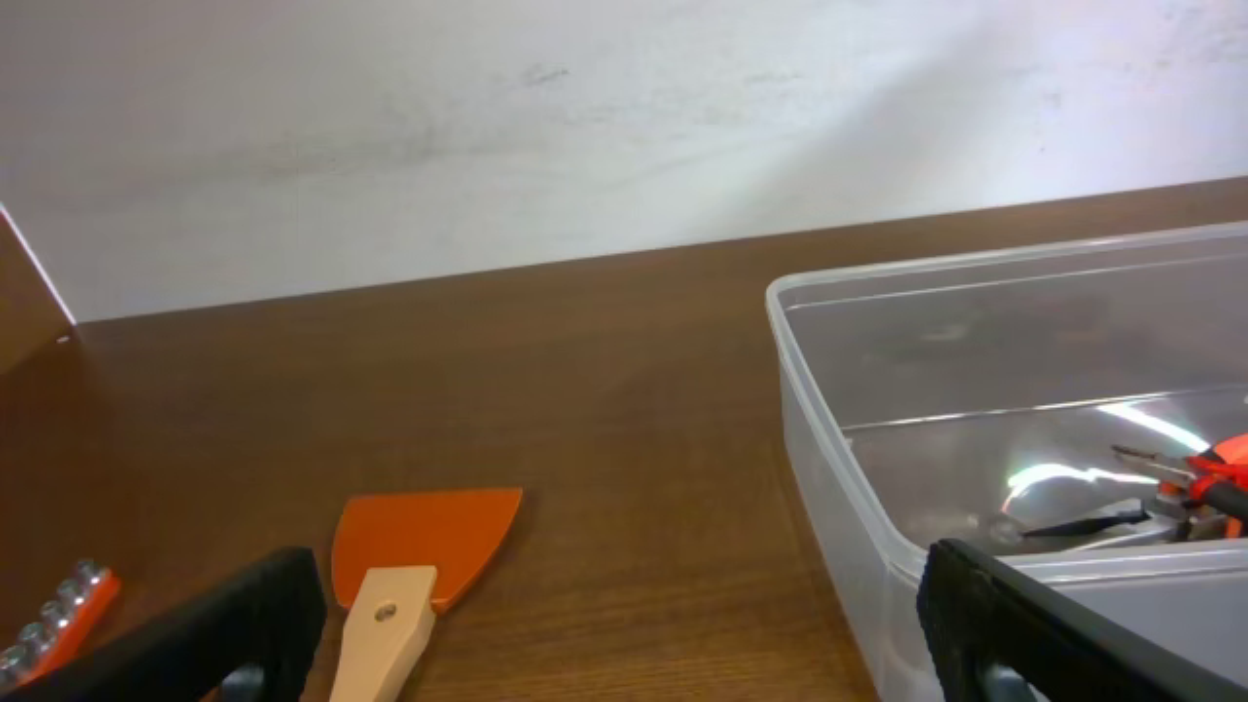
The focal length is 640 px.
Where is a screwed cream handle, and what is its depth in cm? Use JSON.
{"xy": [387, 630], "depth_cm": 26.8}
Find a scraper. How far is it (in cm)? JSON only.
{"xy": [418, 539], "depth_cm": 31.3}
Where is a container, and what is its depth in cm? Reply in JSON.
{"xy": [981, 363], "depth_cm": 34.6}
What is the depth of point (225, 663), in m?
0.073
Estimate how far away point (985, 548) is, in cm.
28.9
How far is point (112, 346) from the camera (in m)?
0.583
